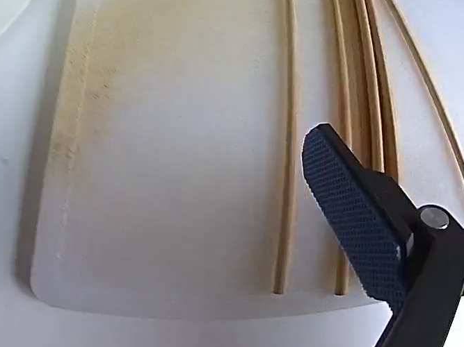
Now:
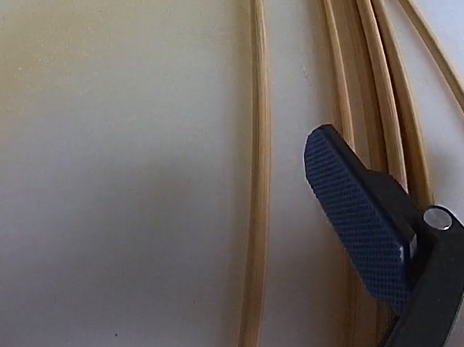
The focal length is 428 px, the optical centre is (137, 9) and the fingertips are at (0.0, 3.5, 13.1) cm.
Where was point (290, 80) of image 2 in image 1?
[311, 80]
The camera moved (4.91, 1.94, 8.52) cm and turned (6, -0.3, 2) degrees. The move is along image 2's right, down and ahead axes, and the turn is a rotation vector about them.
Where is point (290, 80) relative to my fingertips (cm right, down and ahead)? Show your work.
In image 1: (311, 80)
Lens distortion: too large to triangulate
Depth by eye ≈ 16.2 cm
Right of the camera ≈ 6.1 cm
Down from the camera ≈ 2.8 cm
From the fingertips = (right, down, depth) - fingertips = (6.1, 2.8, 16.2) - (0.0, 3.5, 13.1) = (6.1, -0.7, 3.1) cm
Between the fingers? no
